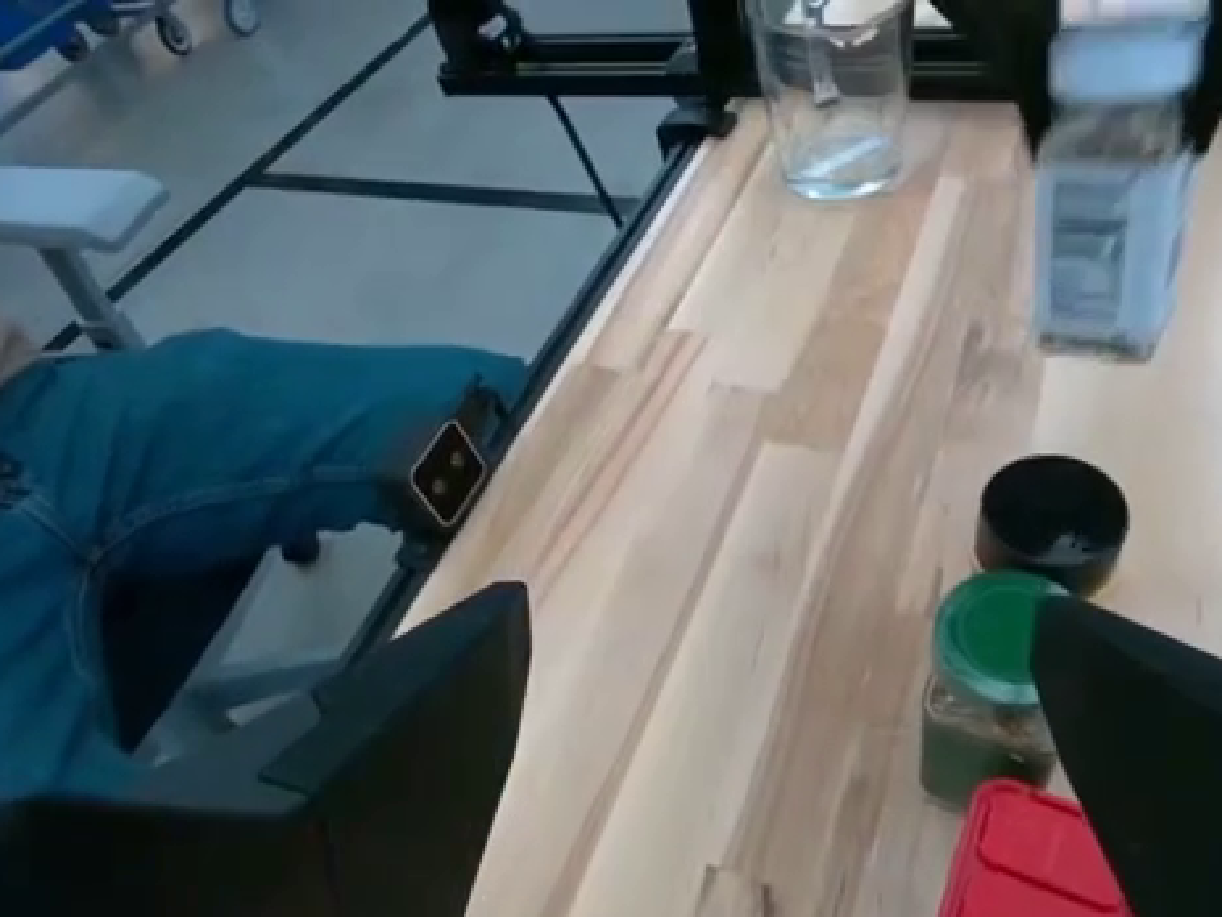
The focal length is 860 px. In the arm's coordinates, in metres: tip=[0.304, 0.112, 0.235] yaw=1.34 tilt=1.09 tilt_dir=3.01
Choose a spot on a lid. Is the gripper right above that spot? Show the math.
Lid: at (1128, 61)
Going straight down, the gripper lands: below the image
Offset right in the image ≈ 0.109 m
Offset up in the image ≈ 0.198 m
Image right, in the arm's axes = (cos(yaw), sin(yaw)) = (cos(1.34), sin(1.34)) = (0.229, 0.973)
Image up, in the arm's axes = (-sin(yaw), cos(yaw)) = (-0.973, 0.229)
Move = offset right × image right + offset up × image up = 0.109 × (0.229, 0.973) + 0.198 × (-0.973, 0.229) = (-0.168, 0.151) m
New position = tip + move = (0.304, 0.112) + (-0.168, 0.151) = (0.136, 0.263) m
Distance to move = √((-0.168)² + 0.151²) = 0.226 m
Lined up (within 0.02 m)? 0.226 ≥ 0.02, so no
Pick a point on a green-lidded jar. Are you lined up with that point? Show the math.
Green-lidded jar: at (986, 741)
Going straight down, the gripper lands: below the image
Offset right in the image ≈ 0.044 m
Offset up in the image ≈ 0.053 m
Image right, in the arm's axes = (cos(yaw), sin(yaw)) = (cos(1.34), sin(1.34)) = (0.229, 0.973)
Image up, in the arm's axes = (-sin(yaw), cos(yaw)) = (-0.973, 0.229)
Move = offset right × image right + offset up × image up = 0.044 × (0.229, 0.973) + 0.053 × (-0.973, 0.229) = (-0.041, 0.055) m
New position = tip + move = (0.304, 0.112) + (-0.041, 0.055) = (0.263, 0.167) m
Distance to move = √((-0.041)² + 0.055²) = 0.069 m
Lined up (within 0.02 m)? 0.069 ≥ 0.02, so no
